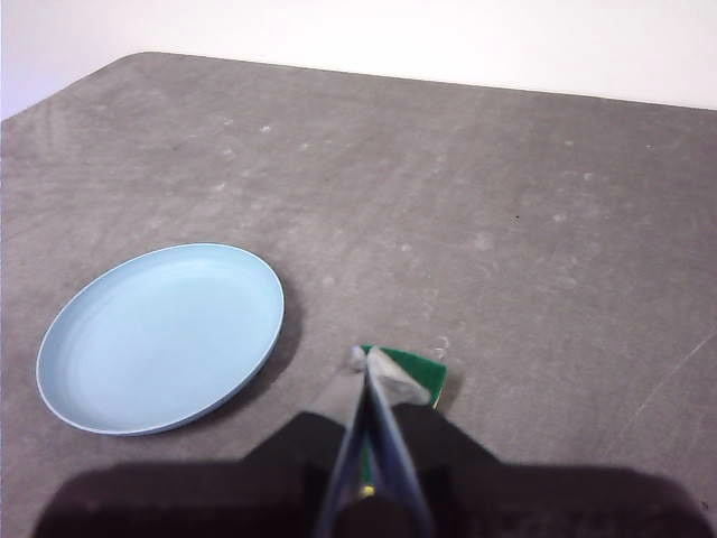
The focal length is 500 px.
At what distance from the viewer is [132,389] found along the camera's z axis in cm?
39.6

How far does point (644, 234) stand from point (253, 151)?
46.2 centimetres

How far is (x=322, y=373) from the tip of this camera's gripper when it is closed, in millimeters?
277

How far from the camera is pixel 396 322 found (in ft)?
1.42

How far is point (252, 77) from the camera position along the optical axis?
828 mm

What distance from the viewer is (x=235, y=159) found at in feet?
2.12

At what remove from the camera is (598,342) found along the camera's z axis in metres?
0.40

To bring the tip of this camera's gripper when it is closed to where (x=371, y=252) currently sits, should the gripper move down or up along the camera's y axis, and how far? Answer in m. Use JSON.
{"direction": "up", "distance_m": 0.040}

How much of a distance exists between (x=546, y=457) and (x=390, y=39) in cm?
62.9

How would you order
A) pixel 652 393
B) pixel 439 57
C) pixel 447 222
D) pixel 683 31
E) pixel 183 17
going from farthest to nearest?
pixel 183 17 → pixel 439 57 → pixel 683 31 → pixel 447 222 → pixel 652 393

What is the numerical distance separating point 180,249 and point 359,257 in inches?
6.77

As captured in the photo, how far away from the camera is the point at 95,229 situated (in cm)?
56.3

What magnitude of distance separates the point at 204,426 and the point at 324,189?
0.30 meters

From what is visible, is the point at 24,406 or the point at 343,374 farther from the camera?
the point at 24,406

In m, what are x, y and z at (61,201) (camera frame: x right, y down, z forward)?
(-0.367, -0.079, 0.608)

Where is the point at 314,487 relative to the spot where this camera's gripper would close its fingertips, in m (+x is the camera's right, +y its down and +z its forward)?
(-0.007, 0.002, -0.069)

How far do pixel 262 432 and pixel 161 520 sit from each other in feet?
1.10

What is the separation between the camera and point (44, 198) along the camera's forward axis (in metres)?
0.61

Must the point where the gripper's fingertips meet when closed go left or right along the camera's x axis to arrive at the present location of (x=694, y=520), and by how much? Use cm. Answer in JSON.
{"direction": "right", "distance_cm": 3.5}

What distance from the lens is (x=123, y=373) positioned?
1.338ft

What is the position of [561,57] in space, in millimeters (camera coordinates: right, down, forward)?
(257, -277, 671)

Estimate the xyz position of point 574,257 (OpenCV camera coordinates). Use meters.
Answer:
(0.192, -0.009, 0.471)

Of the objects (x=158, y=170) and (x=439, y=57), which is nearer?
(x=158, y=170)

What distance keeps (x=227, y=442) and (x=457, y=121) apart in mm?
494

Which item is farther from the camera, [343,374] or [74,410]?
[74,410]

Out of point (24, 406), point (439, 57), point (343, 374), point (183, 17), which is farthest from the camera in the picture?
point (183, 17)

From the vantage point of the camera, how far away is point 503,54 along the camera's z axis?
699 millimetres
